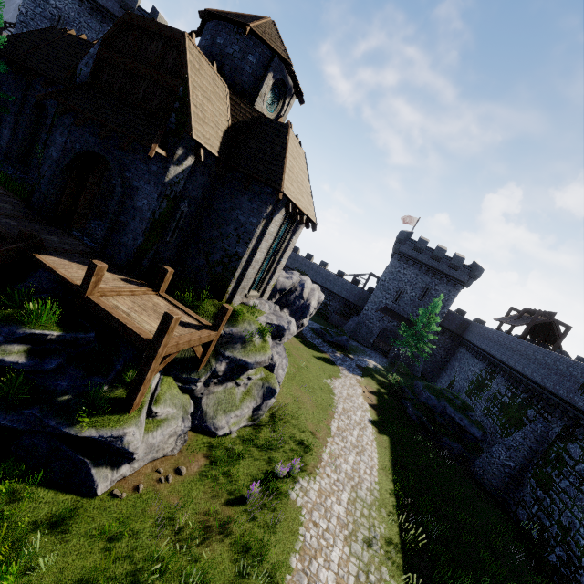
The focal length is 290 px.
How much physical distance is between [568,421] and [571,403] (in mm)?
1221

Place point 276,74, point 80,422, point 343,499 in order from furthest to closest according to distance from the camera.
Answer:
point 276,74, point 343,499, point 80,422

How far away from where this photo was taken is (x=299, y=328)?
21531 mm

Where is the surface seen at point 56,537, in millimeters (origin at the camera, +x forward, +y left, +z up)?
(6562, 5301, -5527)

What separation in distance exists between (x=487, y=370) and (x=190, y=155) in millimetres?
33871

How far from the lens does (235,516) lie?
904 cm

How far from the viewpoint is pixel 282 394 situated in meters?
16.4

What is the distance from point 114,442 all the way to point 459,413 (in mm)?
24364

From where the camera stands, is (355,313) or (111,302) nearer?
(111,302)

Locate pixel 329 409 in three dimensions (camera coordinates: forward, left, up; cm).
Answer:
(1727, -224, -693)

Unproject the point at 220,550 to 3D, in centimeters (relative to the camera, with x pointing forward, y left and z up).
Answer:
(795, 195, -705)

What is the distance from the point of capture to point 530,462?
18.9 metres

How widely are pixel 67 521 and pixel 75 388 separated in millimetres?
3065

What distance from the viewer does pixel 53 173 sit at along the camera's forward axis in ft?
41.2

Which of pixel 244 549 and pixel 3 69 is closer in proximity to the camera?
pixel 244 549

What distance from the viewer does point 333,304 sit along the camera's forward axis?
48.2 meters

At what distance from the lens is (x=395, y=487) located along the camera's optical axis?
48.2 feet

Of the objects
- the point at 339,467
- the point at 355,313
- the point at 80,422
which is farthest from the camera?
the point at 355,313

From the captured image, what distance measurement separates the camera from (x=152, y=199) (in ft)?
36.5

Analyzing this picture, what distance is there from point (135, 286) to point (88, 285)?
2259 millimetres

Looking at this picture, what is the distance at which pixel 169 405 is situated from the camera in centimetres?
992

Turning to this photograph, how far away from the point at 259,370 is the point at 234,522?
20.4ft

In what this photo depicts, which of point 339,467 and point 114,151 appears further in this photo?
point 339,467
